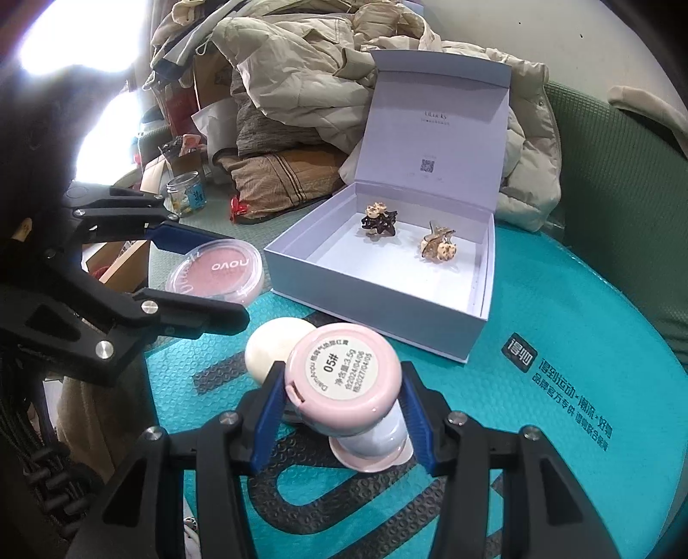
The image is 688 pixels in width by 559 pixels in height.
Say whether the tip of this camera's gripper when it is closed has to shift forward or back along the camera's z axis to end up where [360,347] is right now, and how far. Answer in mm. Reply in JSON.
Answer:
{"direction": "back", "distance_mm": 19}

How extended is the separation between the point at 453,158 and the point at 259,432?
0.39 meters

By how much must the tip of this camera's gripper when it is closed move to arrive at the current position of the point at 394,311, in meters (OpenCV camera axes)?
(0.044, -0.025, 0.093)

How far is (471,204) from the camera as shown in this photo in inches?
12.75

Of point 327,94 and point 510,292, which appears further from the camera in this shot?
point 327,94

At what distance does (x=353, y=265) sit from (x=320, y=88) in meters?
0.30

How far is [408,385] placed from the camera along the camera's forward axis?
0.10 metres

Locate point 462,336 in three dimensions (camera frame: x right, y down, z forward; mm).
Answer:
(101, 32, 202)

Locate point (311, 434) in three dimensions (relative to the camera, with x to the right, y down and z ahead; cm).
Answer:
(-2.3, 10.7, 18.7)

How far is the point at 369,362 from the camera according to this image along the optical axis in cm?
10.5

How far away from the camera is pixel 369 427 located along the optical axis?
9.6 cm

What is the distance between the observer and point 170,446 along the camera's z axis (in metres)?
0.06

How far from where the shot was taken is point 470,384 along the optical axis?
0.683 feet

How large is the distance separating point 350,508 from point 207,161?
2.460 ft

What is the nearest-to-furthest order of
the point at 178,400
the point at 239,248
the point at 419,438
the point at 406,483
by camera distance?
the point at 419,438 < the point at 239,248 < the point at 406,483 < the point at 178,400

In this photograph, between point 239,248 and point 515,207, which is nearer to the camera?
point 239,248

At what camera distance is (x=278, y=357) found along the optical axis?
13.8cm

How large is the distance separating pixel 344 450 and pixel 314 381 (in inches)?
3.59

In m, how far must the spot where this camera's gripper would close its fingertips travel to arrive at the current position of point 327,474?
0.10

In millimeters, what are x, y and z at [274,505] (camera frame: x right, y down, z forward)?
(-49, 150, 143)

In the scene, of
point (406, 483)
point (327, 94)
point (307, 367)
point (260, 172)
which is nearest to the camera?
point (307, 367)

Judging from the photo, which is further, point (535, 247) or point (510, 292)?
point (535, 247)

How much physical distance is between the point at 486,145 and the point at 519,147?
0.10m

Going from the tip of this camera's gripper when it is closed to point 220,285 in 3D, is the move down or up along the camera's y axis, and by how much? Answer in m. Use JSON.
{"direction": "up", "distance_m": 0.042}

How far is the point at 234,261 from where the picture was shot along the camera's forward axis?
128mm

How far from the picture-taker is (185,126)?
0.67 meters

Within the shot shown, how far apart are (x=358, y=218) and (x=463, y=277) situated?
7.53 inches
